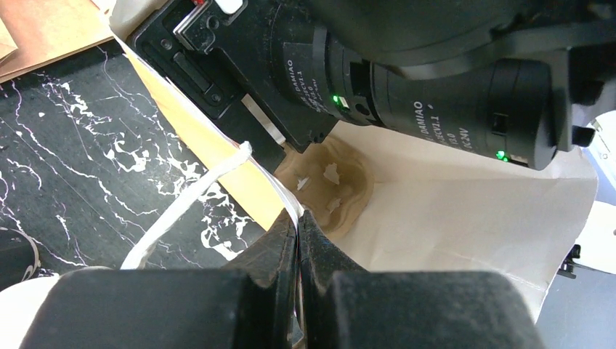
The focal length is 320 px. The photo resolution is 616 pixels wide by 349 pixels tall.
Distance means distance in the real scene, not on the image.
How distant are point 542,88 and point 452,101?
20mm

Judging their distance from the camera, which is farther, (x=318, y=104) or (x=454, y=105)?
(x=318, y=104)

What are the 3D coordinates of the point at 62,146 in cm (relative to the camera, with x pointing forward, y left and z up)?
(31.6, 24.5, 3.2)

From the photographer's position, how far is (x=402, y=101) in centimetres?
9.6

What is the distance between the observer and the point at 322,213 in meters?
0.332

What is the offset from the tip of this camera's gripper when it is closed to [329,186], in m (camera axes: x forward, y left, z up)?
(0.184, -0.031, 0.008)

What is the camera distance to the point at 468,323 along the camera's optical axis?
3.0 cm

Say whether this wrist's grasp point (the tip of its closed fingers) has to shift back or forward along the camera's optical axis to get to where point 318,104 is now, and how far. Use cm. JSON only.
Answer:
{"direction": "back", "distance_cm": 2.0}

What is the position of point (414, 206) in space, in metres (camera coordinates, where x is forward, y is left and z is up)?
(0.261, -0.093, -0.024)

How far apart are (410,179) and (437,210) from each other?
0.140ft

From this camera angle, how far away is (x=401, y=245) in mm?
258

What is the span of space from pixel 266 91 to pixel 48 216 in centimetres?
30.1

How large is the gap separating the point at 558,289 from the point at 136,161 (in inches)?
25.55

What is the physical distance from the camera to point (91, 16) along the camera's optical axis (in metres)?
0.296

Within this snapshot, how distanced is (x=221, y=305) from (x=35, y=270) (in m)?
0.377

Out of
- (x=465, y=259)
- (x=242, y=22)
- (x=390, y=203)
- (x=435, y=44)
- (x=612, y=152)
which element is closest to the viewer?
(x=435, y=44)

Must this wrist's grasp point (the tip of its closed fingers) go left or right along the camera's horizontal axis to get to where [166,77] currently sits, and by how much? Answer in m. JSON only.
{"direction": "left", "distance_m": 0.054}

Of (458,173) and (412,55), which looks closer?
(412,55)

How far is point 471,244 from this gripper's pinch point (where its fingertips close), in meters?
0.130

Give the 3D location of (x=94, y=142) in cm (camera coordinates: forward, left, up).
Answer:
(32.5, 21.7, 3.7)

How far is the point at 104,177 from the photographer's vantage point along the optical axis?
1.070ft

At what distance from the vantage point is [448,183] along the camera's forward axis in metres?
0.234

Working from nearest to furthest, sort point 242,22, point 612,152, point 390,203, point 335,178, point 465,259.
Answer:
1. point 242,22
2. point 465,259
3. point 390,203
4. point 335,178
5. point 612,152

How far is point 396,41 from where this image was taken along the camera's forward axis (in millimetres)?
72

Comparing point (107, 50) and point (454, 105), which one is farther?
point (107, 50)

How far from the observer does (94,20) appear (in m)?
0.297

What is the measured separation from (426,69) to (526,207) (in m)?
0.150
